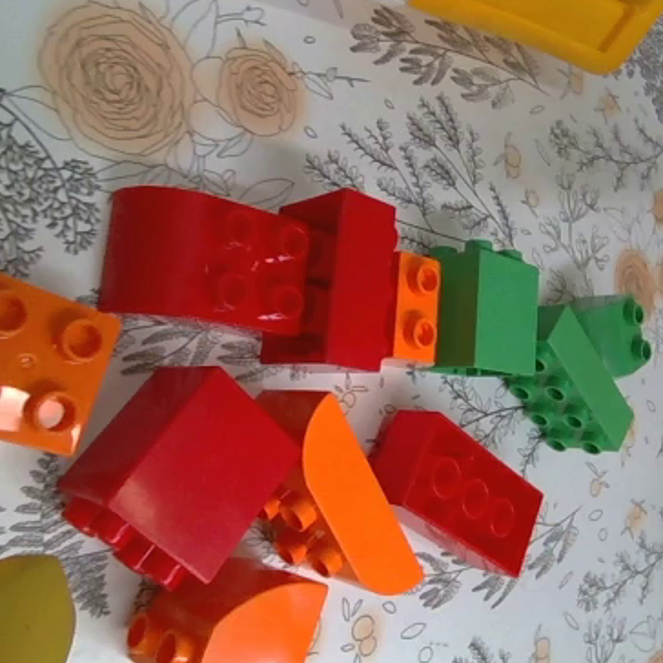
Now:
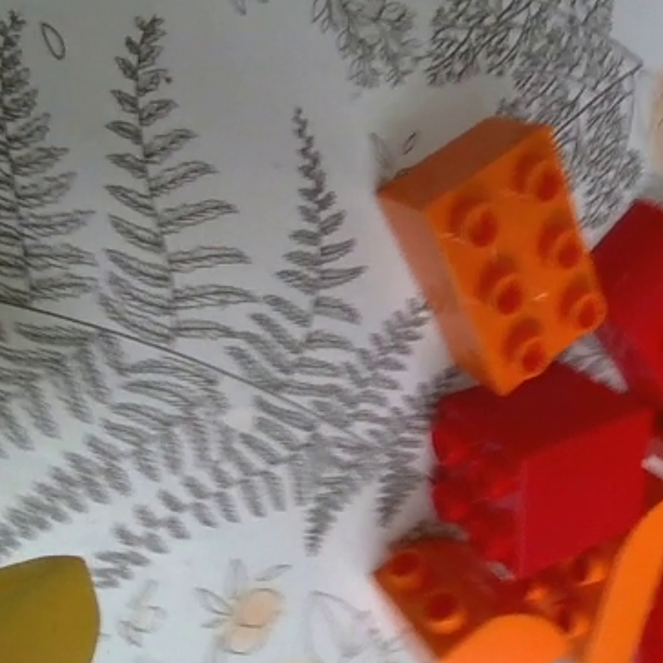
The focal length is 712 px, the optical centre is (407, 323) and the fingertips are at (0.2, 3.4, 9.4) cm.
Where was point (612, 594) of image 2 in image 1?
[328, 518]
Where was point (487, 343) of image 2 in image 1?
[4, 434]
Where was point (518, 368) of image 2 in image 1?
[54, 431]
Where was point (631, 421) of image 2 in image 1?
[206, 387]
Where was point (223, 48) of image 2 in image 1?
out of view
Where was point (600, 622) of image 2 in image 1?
[340, 545]
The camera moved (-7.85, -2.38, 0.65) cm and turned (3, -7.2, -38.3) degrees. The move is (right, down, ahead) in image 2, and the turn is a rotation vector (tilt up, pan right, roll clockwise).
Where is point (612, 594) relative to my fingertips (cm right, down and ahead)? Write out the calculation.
Match in image 1: (328, 518)
Lens distortion: small
Without the rotation = (328, 518) rotated by (-3, 7.2, 38.3) degrees = (296, 490)
Parallax in x = 296 - 612 = -316 px
Pixels from centre = 296 - 407 = -111 px
Depth = (focal length × move right - pixels from centre × move ahead) / parallax = (712 × (-7.85) - (-111) × 0.65) / (-316) = (-5589.2 - (-72.15)) / (-316) = -5517.05 / (-316) = 17.5 cm
Right of the camera = (x - centre x) × depth / focal length = (612 - 407) × 17.5 / 712 = 5.0 cm
Down from the camera = (y - centre y) × depth / focal length = (594 - 323) × 17.5 / 712 = 6.7 cm
From the fingertips = (right, down, depth) - fingertips = (5.0, 6.7, 17.5) - (0.2, 3.4, 9.4) = (4.8, 3.3, 8.1) cm
Between the fingers? no
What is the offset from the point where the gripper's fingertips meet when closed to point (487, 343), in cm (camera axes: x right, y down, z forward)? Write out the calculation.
Match in image 1: (4, 434)
Lens distortion: small
Without the rotation = (4, 434) rotated by (-3, 7.2, 38.3) degrees = (114, 231)
Parallax in x = 114 - 487 = -373 px
Pixels from centre = 114 - 407 = -293 px
Depth = (focal length × move right - pixels from centre × move ahead) / parallax = (712 × (-7.85) - (-293) × 0.65) / (-373) = (-5589.2 - (-190.45)) / (-373) = -5398.75 / (-373) = 14.5 cm
Right of the camera = (x - centre x) × depth / focal length = (487 - 407) × 14.5 / 712 = 1.6 cm
Down from the camera = (y - centre y) × depth / focal length = (343 - 323) × 14.5 / 712 = 0.4 cm
From the fingertips = (right, down, depth) - fingertips = (1.6, 0.4, 14.5) - (0.2, 3.4, 9.4) = (1.4, -3.0, 5.1) cm
Between the fingers? no
